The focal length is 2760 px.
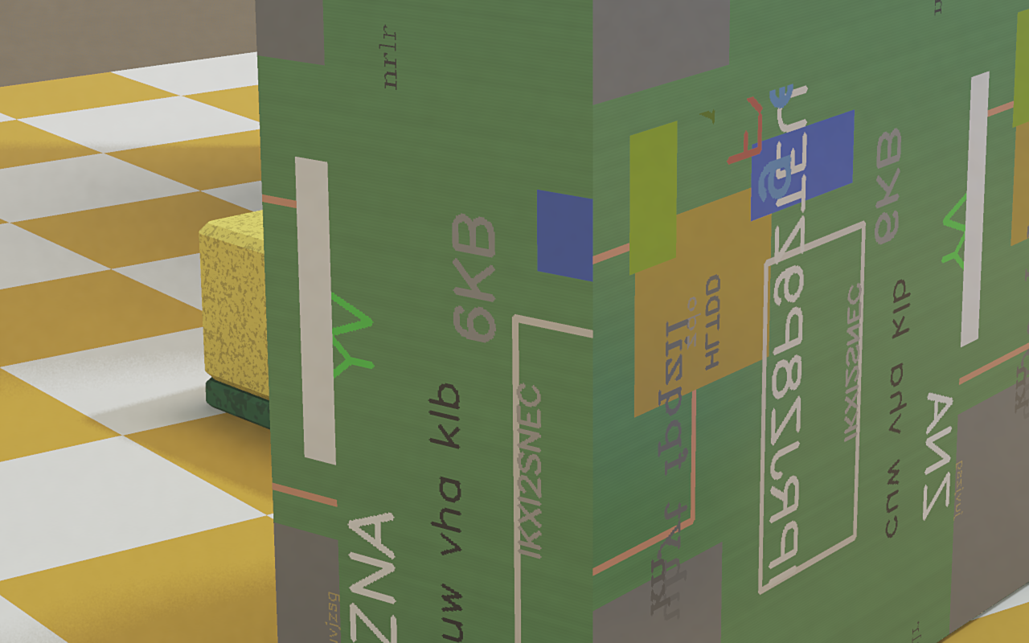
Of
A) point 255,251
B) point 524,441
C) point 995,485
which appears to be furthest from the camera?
point 255,251

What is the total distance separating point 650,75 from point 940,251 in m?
0.094

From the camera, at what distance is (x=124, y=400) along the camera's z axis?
0.601 metres

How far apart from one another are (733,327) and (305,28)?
0.075 m

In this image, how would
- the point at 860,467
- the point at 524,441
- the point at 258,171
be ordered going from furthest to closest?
the point at 258,171 > the point at 860,467 > the point at 524,441

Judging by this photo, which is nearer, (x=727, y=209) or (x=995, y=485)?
(x=727, y=209)

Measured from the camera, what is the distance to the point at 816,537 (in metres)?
0.429

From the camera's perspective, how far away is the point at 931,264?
1.458 ft

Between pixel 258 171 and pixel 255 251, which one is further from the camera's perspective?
pixel 258 171

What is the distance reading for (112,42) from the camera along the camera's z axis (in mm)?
4677

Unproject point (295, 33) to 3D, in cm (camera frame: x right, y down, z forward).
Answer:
(-3.1, -4.1, 38.9)

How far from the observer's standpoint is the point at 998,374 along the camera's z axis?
471 mm

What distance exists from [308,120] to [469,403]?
0.047 m

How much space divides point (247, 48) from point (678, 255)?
427.9 centimetres

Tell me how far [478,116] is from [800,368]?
0.241 feet

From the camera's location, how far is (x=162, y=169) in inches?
31.82

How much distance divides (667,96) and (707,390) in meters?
0.046

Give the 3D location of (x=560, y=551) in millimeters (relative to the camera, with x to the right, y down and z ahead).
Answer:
(6, 32, 382)

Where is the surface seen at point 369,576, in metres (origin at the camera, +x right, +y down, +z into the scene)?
(-0.021, 0.038, 0.406)

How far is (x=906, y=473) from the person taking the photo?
1.475ft

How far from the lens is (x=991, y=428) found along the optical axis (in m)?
0.472

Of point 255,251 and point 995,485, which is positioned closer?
point 995,485

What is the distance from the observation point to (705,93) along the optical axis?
1.253ft
